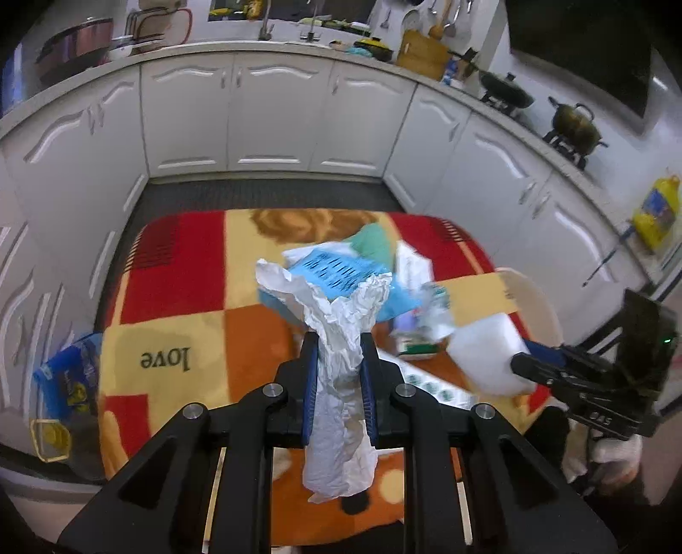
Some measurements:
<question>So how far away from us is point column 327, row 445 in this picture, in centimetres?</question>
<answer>I'd estimate 9.4cm.</answer>
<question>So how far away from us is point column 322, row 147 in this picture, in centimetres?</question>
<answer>I'd estimate 129.5cm.</answer>
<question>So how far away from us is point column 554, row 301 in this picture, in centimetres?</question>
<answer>I'd estimate 60.4cm.</answer>
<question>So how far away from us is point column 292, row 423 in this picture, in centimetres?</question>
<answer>I'd estimate 6.7cm.</answer>
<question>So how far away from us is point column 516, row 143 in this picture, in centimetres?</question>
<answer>I'd estimate 65.5cm.</answer>
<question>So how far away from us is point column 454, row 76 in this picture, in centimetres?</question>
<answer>I'd estimate 111.9cm.</answer>
